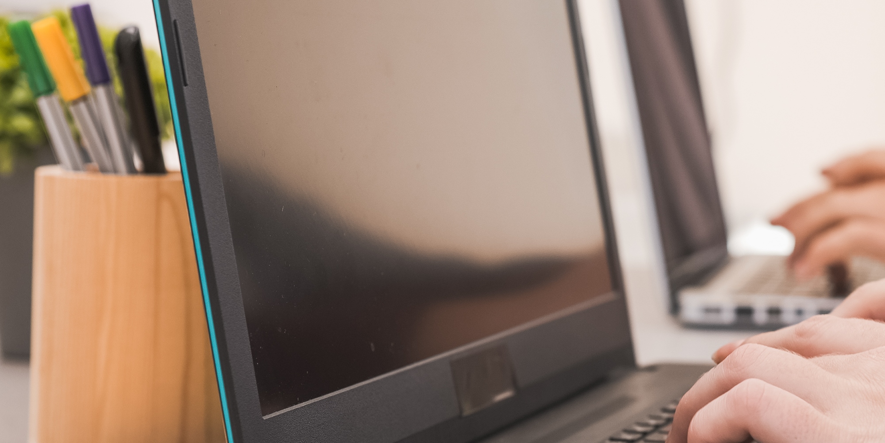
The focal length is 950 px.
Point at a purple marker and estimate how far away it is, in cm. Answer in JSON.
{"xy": [102, 90], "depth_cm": 47.6}
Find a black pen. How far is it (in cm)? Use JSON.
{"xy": [139, 99], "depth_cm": 46.8}
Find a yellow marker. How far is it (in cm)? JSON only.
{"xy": [73, 89], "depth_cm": 47.6}
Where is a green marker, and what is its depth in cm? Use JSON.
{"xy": [46, 95], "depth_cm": 48.5}
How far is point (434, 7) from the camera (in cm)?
51.4
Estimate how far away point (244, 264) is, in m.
0.406
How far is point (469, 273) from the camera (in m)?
0.500
